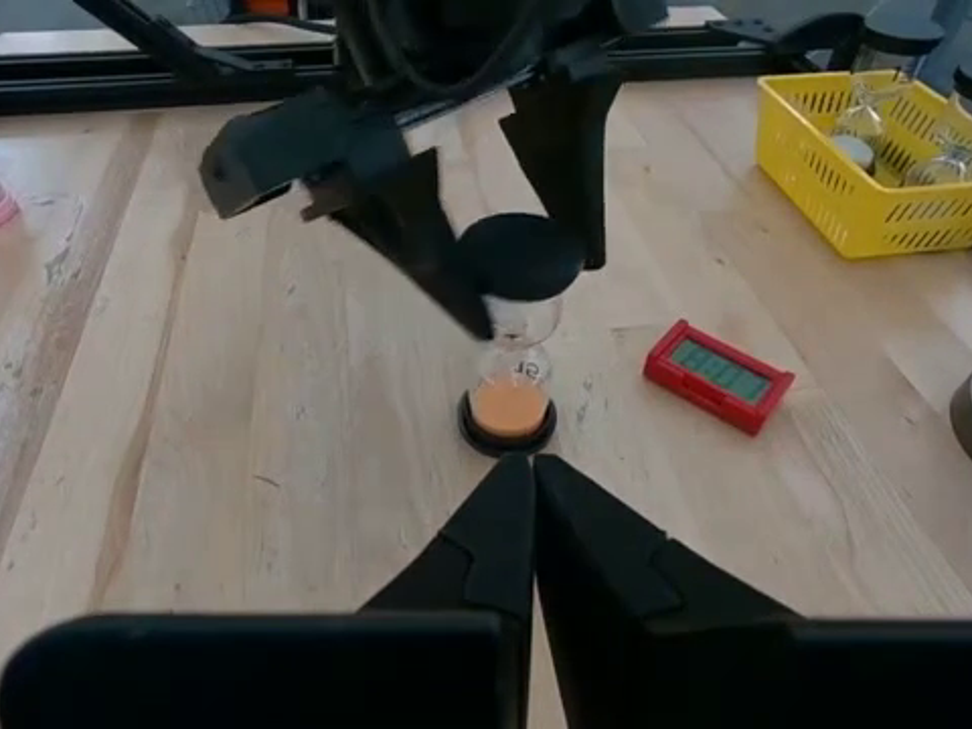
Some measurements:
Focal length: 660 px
Input: Roughly how long would you say the red rectangular digital timer is?
Output: 2.4 inches
Input: Estimate how far from the lens the red rectangular digital timer is.
Output: 12.8 inches
